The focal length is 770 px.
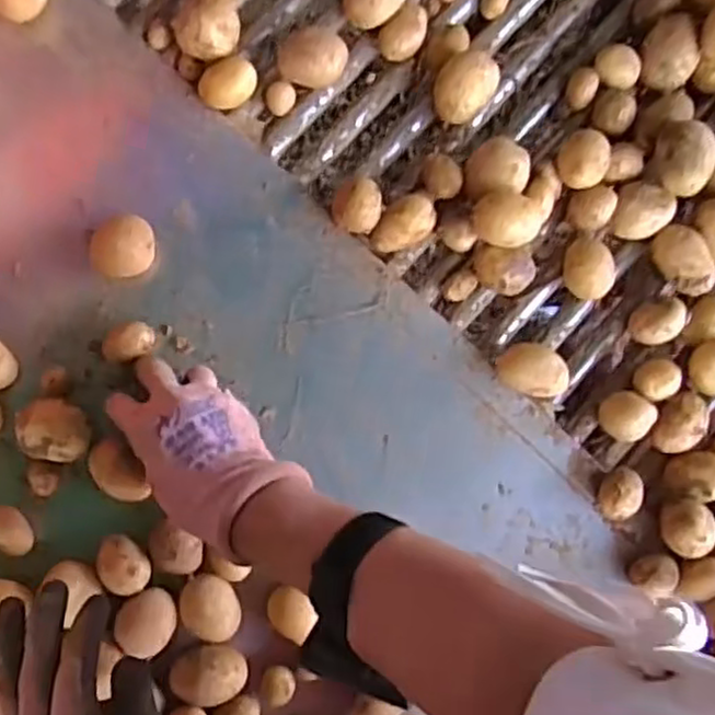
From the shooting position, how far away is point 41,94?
1.823 ft

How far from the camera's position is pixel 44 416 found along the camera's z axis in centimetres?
49.6

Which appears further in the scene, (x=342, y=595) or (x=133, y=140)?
(x=133, y=140)

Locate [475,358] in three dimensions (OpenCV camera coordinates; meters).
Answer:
(0.084, 0.005, 0.580)

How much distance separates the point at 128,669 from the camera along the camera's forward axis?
15.37 inches

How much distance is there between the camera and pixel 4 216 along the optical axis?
543mm

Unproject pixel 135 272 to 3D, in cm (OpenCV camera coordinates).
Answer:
(-15.5, -5.6, 53.2)

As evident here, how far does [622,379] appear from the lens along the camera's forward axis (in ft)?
1.969

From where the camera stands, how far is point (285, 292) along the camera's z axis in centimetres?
56.2

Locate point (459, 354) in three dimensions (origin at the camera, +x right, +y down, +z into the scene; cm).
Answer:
(7.2, 0.1, 57.8)

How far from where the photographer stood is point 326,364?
0.562m

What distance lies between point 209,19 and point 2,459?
33.4 cm

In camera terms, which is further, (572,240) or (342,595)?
(572,240)

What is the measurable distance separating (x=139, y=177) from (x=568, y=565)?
42.2cm

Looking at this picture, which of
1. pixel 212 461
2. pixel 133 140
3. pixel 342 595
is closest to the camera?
pixel 342 595

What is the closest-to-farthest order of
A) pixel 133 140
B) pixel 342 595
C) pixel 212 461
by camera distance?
pixel 342 595, pixel 212 461, pixel 133 140

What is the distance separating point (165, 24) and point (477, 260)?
0.908 ft

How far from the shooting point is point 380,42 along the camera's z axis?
590 mm

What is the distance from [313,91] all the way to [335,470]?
10.86 inches

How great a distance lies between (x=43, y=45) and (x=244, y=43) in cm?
14.3

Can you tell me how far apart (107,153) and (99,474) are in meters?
0.229

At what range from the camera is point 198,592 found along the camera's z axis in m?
0.501

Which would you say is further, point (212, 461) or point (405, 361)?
point (405, 361)
